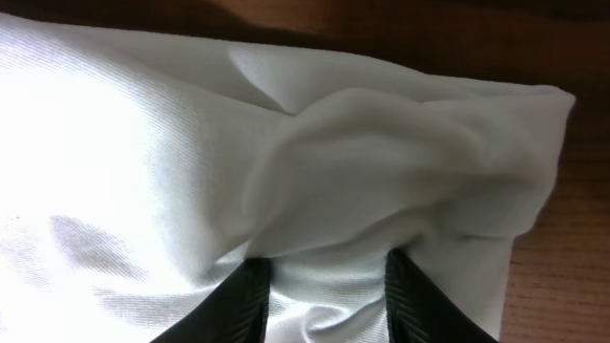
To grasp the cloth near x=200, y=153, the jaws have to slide left.
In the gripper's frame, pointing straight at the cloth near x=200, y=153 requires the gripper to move up.
